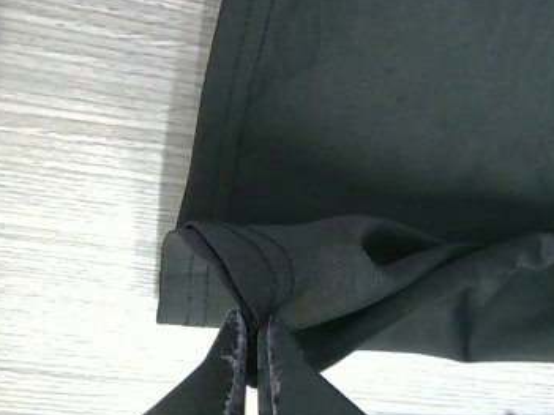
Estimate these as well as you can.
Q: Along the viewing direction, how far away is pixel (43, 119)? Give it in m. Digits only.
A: 0.221
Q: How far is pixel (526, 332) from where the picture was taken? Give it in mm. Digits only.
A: 280
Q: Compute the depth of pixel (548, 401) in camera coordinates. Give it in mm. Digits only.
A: 309
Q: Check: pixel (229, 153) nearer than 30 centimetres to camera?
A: Yes
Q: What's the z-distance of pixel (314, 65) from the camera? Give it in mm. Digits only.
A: 225
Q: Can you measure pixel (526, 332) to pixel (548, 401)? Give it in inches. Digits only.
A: 2.2
